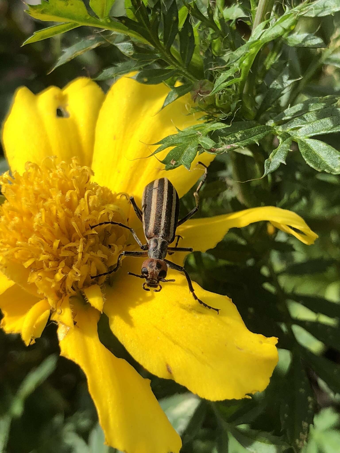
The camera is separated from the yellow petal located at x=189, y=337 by 8.1 cm.
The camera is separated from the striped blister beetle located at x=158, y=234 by 9.2 cm.
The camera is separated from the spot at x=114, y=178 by 9.9 cm.
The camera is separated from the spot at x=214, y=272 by 10.1 cm.
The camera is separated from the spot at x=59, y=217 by 8.9 cm.
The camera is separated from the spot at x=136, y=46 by 8.2 cm.
